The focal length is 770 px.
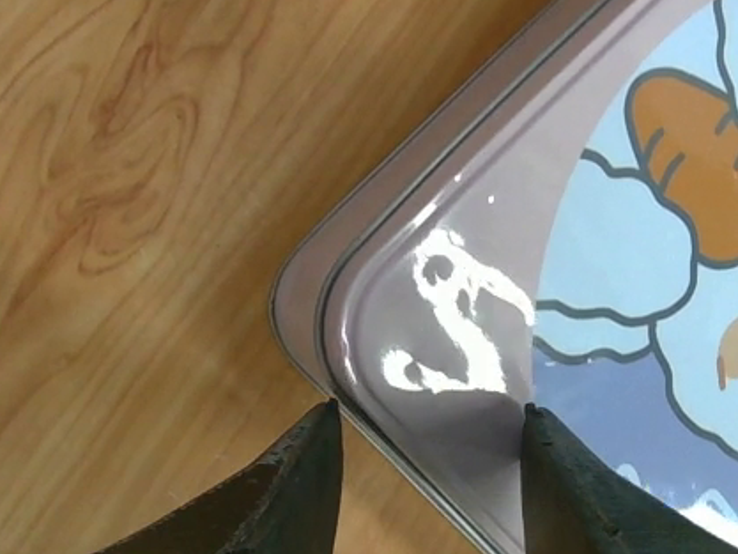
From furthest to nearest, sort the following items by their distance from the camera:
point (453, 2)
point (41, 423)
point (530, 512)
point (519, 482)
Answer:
point (453, 2) > point (41, 423) > point (519, 482) > point (530, 512)

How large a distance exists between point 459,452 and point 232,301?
0.073 meters

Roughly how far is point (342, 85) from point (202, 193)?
44 millimetres

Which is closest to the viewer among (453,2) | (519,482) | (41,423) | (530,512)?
(530,512)

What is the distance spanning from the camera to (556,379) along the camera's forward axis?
14.9 centimetres

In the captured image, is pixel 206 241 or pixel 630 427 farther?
pixel 206 241

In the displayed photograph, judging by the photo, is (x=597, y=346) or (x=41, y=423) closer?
(x=597, y=346)

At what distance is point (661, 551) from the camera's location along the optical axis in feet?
0.249

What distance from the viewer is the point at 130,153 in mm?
180

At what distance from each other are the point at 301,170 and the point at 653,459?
0.107m

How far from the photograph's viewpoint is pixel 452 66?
8.01 inches

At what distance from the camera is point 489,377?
14.4 cm

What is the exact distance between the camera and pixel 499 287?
144 millimetres

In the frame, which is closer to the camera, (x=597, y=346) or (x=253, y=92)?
(x=597, y=346)

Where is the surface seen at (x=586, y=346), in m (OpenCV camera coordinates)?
(0.044, 0.014, 0.151)

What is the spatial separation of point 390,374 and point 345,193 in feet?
0.220

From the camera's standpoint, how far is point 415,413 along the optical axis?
0.139 m

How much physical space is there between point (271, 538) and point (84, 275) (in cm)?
11.1

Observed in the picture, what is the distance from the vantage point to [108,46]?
178 mm

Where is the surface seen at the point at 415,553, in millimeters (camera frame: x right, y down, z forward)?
(13, 76, 206)

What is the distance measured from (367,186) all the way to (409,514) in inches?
3.54

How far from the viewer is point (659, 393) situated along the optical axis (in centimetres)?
15.8

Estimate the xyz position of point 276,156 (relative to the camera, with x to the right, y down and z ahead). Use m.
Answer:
(-0.022, -0.029, 0.190)
